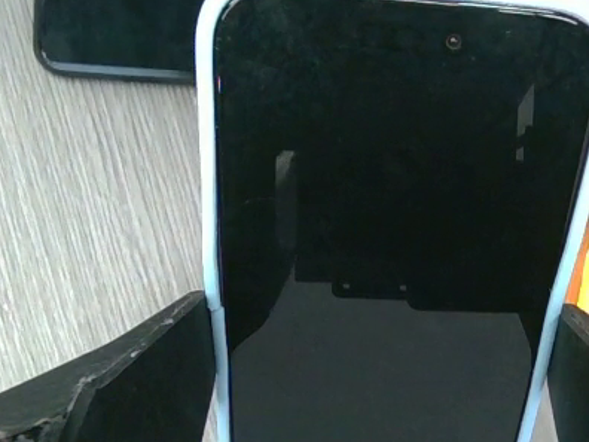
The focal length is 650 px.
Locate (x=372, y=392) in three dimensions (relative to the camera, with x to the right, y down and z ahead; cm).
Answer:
(1.8, 3.9, 14.5)

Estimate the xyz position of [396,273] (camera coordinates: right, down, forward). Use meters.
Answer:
(0.021, 0.011, 0.131)

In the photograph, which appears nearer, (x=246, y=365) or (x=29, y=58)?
(x=246, y=365)

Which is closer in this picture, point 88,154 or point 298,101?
point 298,101

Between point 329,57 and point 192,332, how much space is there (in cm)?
5.9

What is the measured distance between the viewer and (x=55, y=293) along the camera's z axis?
13.79 inches

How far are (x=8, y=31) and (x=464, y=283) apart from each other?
314mm

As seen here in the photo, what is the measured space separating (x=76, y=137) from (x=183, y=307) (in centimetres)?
24.8

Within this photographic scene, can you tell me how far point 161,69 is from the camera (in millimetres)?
357

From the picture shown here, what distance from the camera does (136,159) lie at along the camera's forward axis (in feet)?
1.18

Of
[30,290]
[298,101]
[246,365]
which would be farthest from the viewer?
[30,290]

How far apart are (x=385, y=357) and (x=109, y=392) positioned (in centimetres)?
6.5

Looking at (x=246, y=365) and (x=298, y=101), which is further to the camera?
(x=246, y=365)

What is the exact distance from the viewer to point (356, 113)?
0.12 meters

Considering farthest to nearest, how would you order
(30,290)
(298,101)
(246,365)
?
1. (30,290)
2. (246,365)
3. (298,101)

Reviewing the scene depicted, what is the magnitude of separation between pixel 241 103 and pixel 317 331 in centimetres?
5.1

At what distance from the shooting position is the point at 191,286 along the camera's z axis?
35.8cm

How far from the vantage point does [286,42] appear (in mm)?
113

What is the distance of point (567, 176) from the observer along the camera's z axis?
11.6 cm

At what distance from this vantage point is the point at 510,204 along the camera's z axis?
0.12 meters

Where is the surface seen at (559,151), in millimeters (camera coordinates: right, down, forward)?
(49, -13, 114)

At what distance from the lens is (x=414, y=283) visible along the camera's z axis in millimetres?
131
